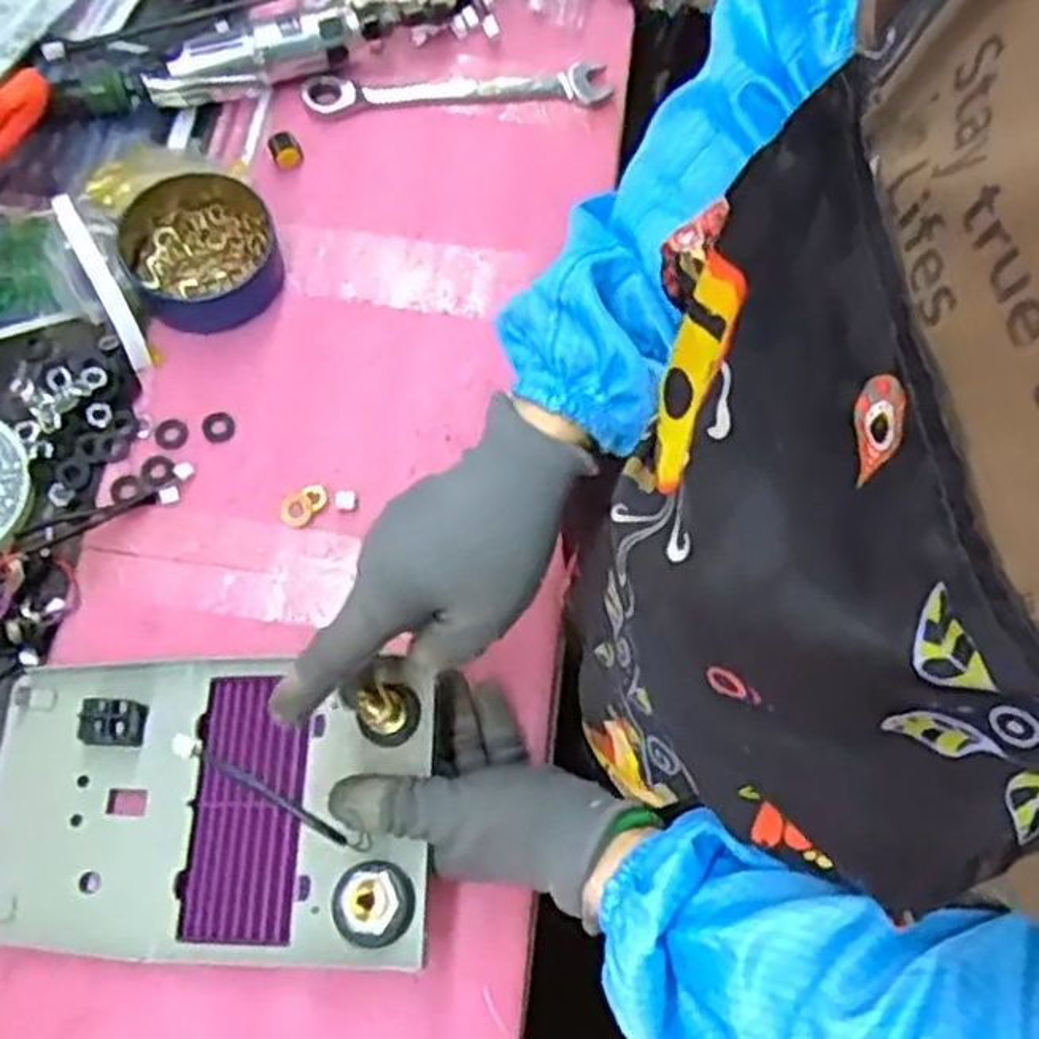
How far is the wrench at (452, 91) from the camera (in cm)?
69.5
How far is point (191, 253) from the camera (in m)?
0.61
